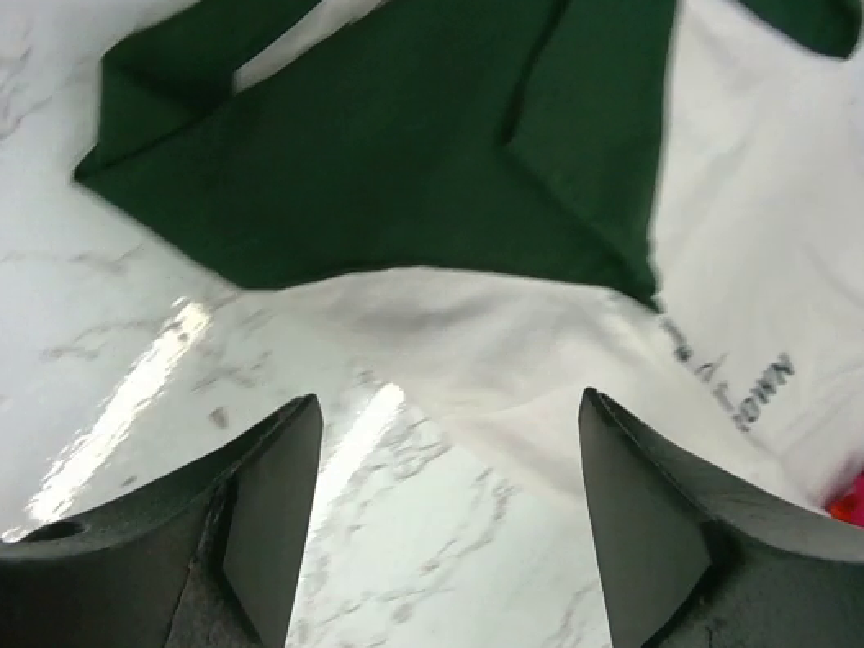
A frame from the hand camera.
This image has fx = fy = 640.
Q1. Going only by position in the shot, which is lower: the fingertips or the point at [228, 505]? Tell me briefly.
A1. The point at [228, 505] is lower in the shot.

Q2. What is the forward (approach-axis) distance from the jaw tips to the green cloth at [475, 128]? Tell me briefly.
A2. 6.5 in.

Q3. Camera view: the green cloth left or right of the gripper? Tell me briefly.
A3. From what I can see, right.

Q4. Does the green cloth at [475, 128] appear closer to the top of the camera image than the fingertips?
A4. Yes.

